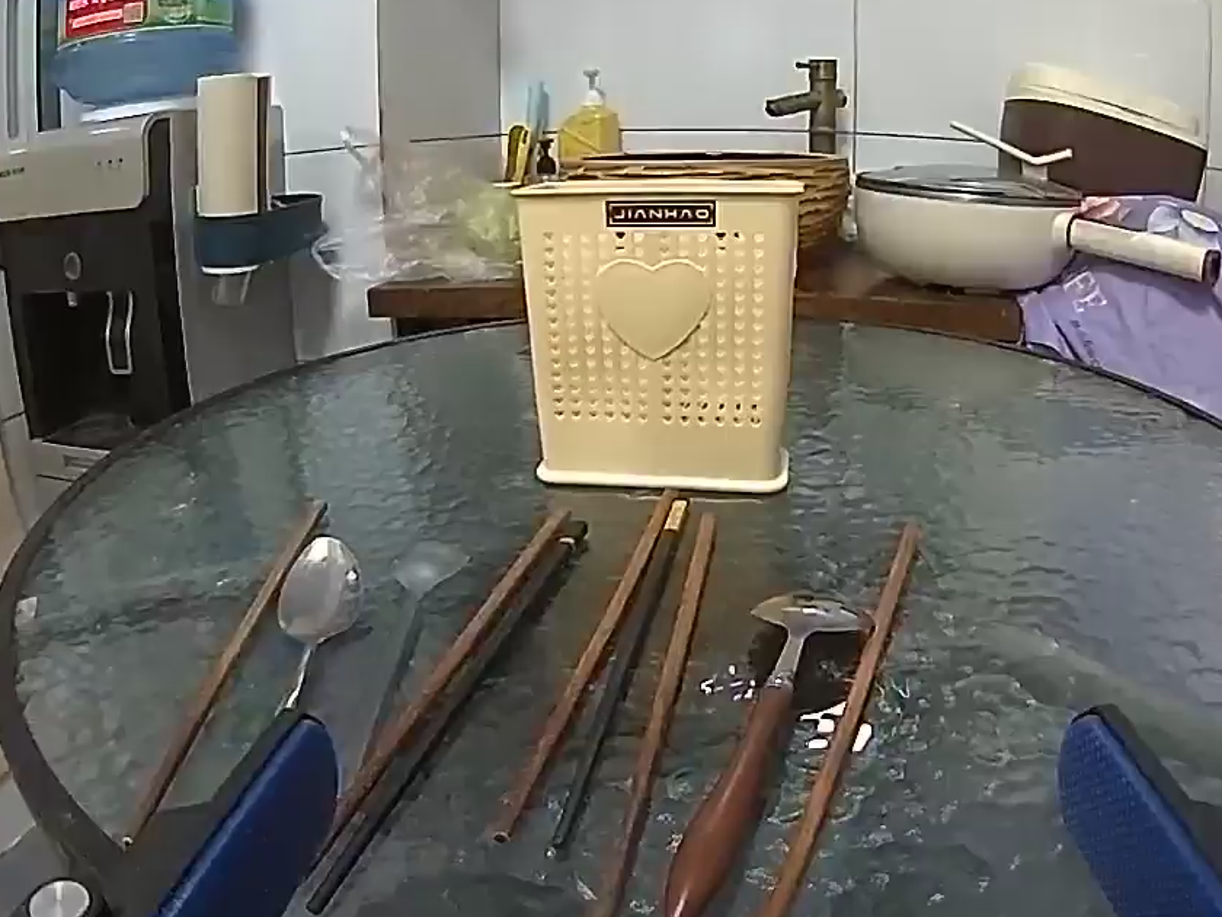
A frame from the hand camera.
If you guide a person sharing the camera's view toward the white pot at (957, 229) by clock directions, with 12 straight ahead, is it closer to 9 o'clock or 3 o'clock?
3 o'clock
If someone looks at this photo as it is, which side, right or left, should they search for the white pot at (957, 229)?
right
